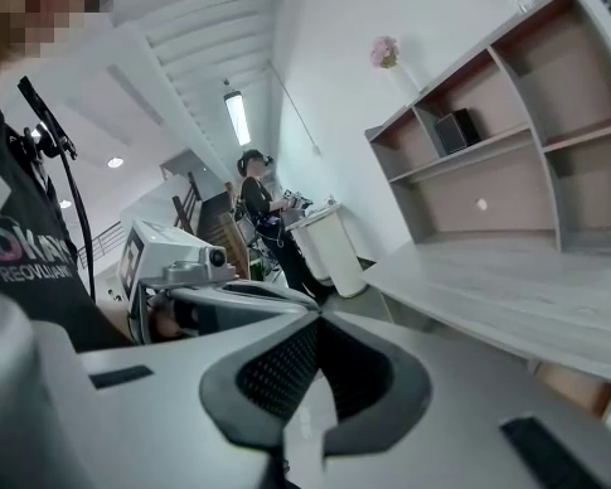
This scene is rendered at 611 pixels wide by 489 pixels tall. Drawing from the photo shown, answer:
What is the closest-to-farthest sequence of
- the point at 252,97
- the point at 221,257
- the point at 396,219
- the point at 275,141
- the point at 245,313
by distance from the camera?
the point at 245,313 → the point at 221,257 → the point at 396,219 → the point at 252,97 → the point at 275,141

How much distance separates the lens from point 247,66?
1.360 meters

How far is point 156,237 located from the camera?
13.7cm

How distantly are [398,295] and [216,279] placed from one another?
0.529 metres

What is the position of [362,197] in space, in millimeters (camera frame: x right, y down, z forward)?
(408, -337, 1297)

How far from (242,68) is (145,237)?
216.6cm

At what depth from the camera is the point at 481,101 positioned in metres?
0.316

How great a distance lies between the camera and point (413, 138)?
24.21 inches

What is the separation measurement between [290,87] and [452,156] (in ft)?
5.247

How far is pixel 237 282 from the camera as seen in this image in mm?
174

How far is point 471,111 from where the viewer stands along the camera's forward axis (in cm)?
36.3

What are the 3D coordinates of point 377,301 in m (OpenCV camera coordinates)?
(0.478, 0.396, 1.220)

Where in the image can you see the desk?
[548, 289]

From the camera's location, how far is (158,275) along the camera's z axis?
0.126 metres

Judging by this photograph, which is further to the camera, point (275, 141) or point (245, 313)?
point (275, 141)

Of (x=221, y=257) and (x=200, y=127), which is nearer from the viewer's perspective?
(x=221, y=257)

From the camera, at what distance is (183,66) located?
105.2cm

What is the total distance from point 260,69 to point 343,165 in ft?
4.689
